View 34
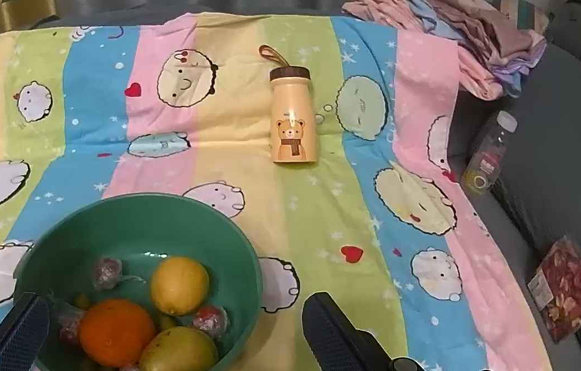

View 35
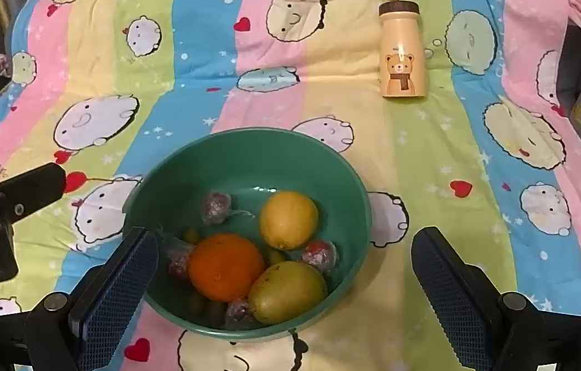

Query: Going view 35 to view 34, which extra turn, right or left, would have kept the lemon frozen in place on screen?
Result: left
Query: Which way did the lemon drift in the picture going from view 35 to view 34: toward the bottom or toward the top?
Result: toward the bottom
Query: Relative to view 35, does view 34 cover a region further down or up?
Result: up
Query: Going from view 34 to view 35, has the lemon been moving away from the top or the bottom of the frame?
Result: the bottom
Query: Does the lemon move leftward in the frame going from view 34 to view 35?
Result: no
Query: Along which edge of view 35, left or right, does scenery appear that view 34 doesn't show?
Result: left
